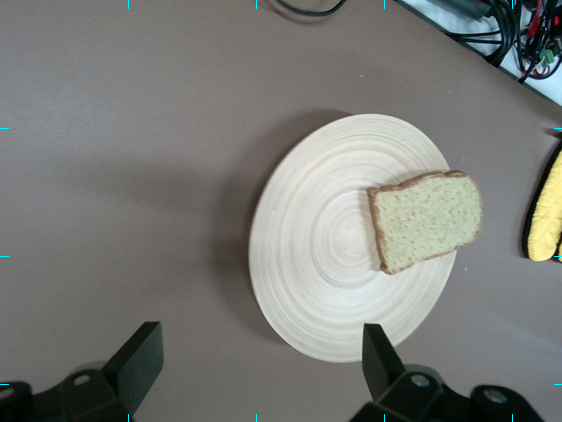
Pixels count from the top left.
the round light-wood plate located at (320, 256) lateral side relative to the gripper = Right
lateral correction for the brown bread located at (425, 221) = 19.3 centimetres to the right
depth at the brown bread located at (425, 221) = 44.0 centimetres
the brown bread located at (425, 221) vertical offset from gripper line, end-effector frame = 3.0 centimetres up
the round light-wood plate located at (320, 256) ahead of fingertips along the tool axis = 25.7 centimetres
